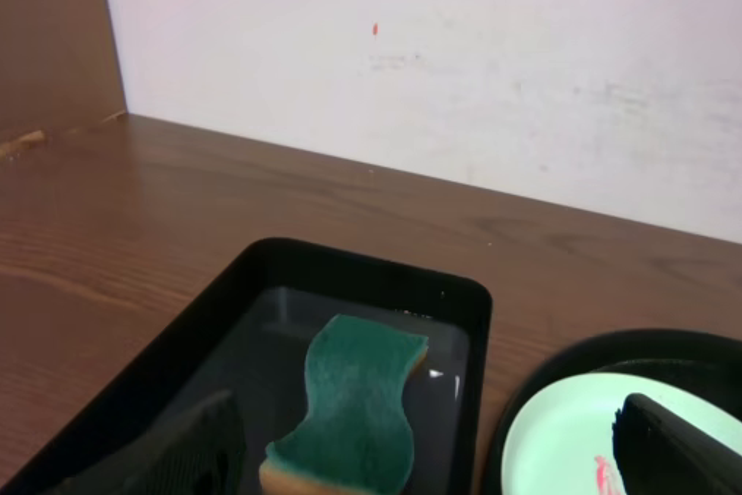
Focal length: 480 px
<question>Is the separation between the sponge at column 337, row 466 and the tool tip below 12 in?
(A) Yes
(B) No</question>
<answer>(A)</answer>
<question>In order to align with the plate at column 559, row 463, should the arm translate left or right?
(A) right
(B) left</question>
<answer>(A)</answer>
<question>What's the sideways correction so the jaws line up with the small rectangular tray at column 233, row 343?
(A) right by 5.4 in
(B) left by 5.4 in</question>
<answer>(B)</answer>
